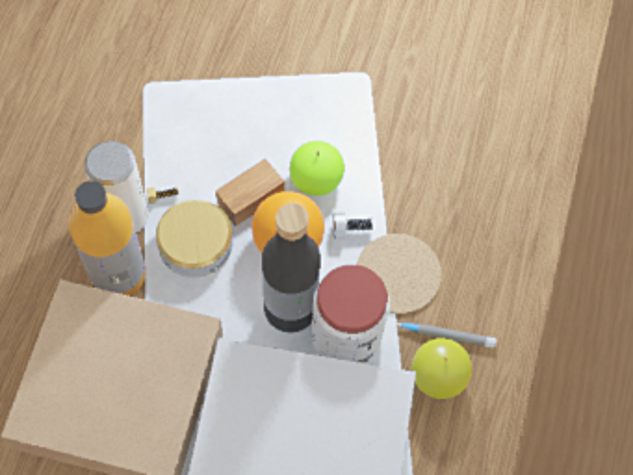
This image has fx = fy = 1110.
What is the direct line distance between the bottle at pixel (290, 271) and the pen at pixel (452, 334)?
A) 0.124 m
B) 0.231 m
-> B
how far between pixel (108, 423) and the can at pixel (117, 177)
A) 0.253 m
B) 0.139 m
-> A
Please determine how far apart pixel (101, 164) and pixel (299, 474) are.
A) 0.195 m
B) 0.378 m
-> B
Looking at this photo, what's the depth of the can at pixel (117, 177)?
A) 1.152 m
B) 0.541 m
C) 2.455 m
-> A
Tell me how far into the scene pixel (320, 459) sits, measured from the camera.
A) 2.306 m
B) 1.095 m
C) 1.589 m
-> B
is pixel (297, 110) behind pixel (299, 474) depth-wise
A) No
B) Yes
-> B
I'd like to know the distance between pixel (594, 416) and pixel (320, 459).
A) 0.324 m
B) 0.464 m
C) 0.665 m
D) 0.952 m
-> D
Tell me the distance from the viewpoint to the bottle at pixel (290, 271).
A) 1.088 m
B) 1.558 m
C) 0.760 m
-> A
